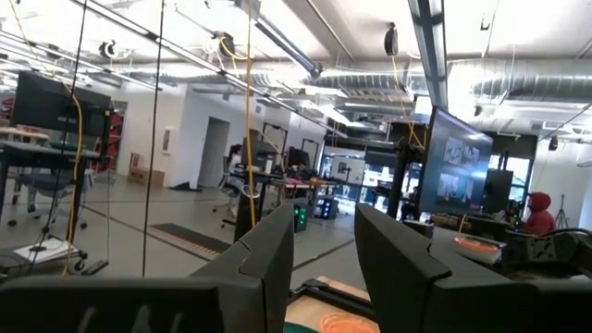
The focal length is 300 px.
point (467, 19) vs point (368, 131), which is further away
Answer: point (368, 131)
point (516, 71) vs point (537, 141), which is further away
Answer: point (537, 141)
point (73, 189) vs point (197, 252), which is further away
Answer: point (197, 252)
Report the depth value at point (2, 189). Give it in m. Just the number.
Answer: 2.36
